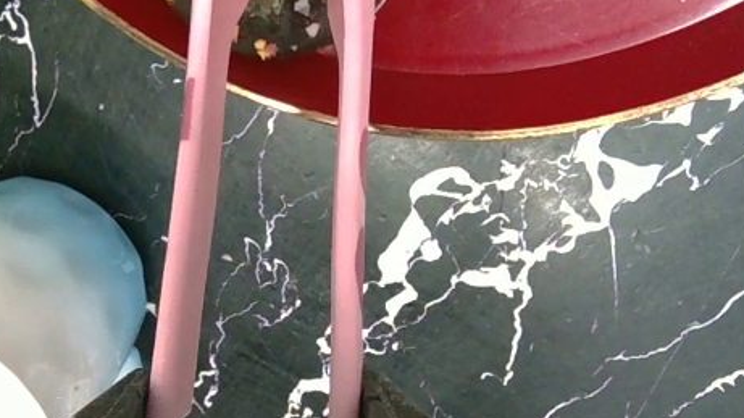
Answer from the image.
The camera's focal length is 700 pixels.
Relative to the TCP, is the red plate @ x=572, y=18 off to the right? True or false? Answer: true
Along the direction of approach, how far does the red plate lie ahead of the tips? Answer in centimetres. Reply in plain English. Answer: Moving straight along its axis, the tool tip reaches the level of the red plate after 9.5 cm.
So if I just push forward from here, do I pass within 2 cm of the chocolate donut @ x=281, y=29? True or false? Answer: false
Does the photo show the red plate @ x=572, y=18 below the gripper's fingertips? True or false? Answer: False.
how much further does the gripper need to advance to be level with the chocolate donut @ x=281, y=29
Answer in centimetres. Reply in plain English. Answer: The gripper's remaining advance to be level with the chocolate donut @ x=281, y=29 is 8.2 cm.
